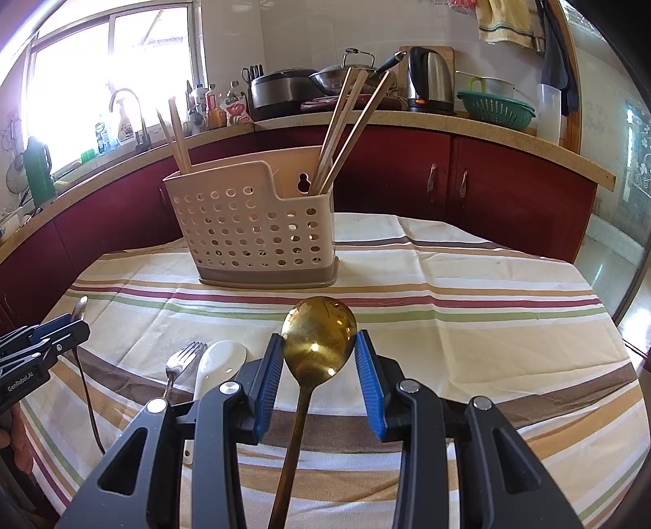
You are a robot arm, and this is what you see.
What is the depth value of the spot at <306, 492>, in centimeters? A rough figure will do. 12 cm
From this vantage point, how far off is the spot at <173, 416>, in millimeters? 62 mm
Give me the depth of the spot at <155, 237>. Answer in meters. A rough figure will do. 0.67 m
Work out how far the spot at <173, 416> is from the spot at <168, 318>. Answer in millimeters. 233 mm
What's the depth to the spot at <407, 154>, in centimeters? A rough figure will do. 52 cm
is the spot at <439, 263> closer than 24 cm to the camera no
